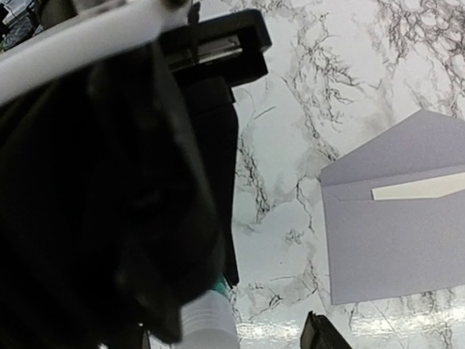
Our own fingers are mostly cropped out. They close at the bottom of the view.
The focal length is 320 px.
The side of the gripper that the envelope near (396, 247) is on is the right.
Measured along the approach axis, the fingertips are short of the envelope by 13 centimetres.
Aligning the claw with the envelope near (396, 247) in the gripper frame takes 16 centimetres right and 7 centimetres down.
